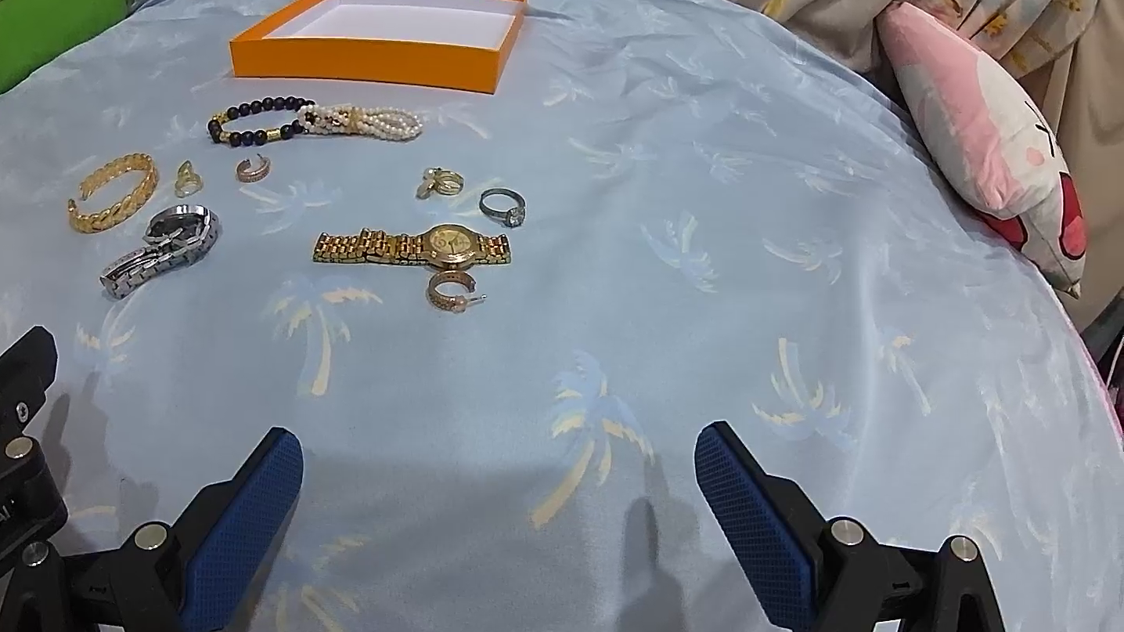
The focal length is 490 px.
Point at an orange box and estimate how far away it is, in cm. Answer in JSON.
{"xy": [460, 52], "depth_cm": 28.3}
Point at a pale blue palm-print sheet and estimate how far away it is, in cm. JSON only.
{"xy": [504, 589], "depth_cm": 11.0}
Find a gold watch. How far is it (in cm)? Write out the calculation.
Location: (452, 247)
Opposite edges: (315, 246), (509, 246)
Size in pixels = 509 − 315 = 194 px
Actual size ≈ 7.8 cm
Distance from the camera = focal length × actual size / size in pixels = 490 × 7.8 / 194 = 19.7 cm
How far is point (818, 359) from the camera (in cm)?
17.2
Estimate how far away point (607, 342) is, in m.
0.170
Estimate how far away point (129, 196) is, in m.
0.185
